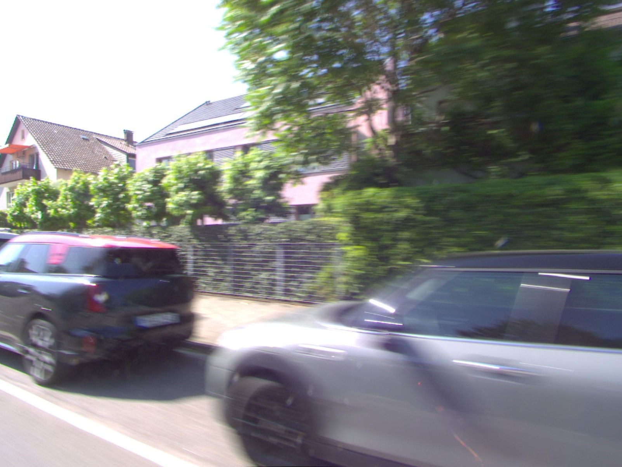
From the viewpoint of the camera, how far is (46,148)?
96.0 ft

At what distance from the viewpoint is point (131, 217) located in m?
12.6

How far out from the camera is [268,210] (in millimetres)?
9370

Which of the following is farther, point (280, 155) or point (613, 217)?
point (280, 155)

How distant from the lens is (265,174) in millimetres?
8931

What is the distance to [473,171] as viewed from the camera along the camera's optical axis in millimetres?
10245

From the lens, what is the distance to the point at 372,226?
7.28 metres

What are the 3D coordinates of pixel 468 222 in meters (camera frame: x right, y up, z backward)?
(2.58, 0.17, -6.40)

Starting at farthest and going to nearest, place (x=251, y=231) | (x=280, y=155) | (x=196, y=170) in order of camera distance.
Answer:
(x=280, y=155) → (x=196, y=170) → (x=251, y=231)

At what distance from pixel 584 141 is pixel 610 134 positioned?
0.62 m

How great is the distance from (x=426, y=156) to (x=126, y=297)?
799cm

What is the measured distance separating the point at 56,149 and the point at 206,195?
27.1 metres

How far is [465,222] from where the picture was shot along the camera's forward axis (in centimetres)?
643

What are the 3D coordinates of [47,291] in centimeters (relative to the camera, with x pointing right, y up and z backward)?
(-285, -60, -398)

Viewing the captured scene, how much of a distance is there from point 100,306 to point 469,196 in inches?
221

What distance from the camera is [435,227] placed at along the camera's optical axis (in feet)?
21.9

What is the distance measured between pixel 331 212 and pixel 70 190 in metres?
10.4

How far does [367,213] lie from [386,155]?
4665mm

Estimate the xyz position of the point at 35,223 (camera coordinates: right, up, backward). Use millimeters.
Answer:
(-12081, 426, -16141)

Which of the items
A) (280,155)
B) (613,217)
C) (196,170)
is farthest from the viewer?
(280,155)

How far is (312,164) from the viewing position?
900 cm

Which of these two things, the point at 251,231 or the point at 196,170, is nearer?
the point at 251,231

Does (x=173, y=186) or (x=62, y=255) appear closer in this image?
(x=62, y=255)
